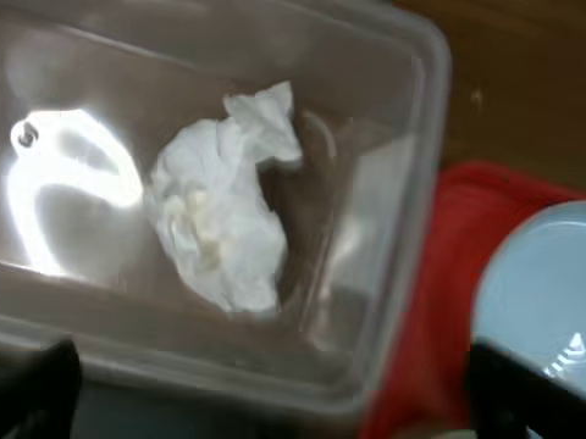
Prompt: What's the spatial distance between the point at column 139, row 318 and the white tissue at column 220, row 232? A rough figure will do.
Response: Approx. 9 cm.

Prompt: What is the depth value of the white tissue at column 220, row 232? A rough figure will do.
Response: Approx. 20 cm.

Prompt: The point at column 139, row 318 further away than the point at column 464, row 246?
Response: No.

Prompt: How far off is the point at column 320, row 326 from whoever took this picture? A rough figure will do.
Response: Approx. 25 cm.

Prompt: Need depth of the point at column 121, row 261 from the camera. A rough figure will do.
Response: Approx. 24 cm.

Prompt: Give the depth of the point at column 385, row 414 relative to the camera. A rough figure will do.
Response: Approx. 26 cm.

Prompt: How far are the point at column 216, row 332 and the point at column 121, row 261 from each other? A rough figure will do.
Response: Approx. 7 cm.

